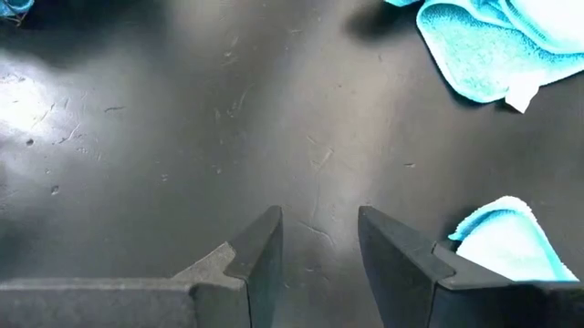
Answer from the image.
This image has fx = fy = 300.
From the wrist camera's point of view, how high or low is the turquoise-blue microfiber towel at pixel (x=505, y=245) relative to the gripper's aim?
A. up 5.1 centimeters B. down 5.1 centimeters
B.
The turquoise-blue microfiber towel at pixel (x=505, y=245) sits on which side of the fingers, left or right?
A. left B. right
B.
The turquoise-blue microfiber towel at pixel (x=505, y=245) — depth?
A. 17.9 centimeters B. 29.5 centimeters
A.
